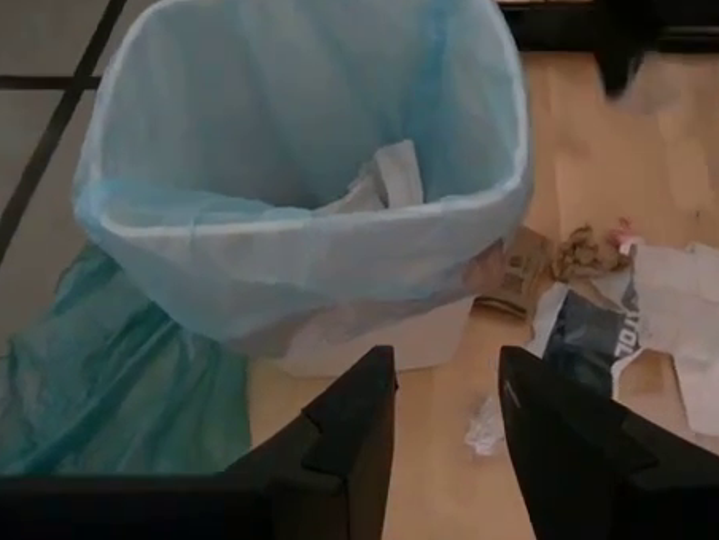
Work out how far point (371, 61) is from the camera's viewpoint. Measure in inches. ~14.7 in
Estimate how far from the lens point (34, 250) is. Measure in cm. ~164.6 cm
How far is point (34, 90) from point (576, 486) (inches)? ~92.9 in
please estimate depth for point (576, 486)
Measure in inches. ~2.7 in
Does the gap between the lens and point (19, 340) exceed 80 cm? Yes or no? no
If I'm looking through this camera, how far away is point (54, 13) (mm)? ~2171 mm
